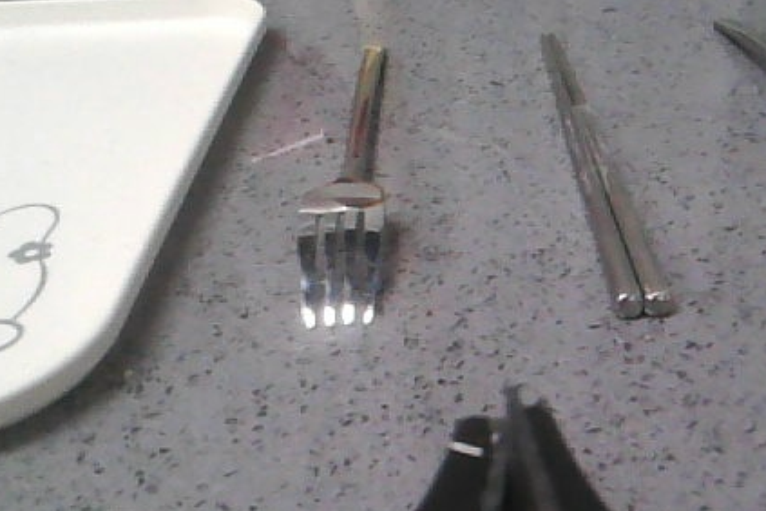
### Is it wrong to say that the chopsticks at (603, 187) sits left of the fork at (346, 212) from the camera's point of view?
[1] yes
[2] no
[1]

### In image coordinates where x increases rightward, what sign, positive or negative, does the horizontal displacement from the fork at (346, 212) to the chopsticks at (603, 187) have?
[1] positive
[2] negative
[1]

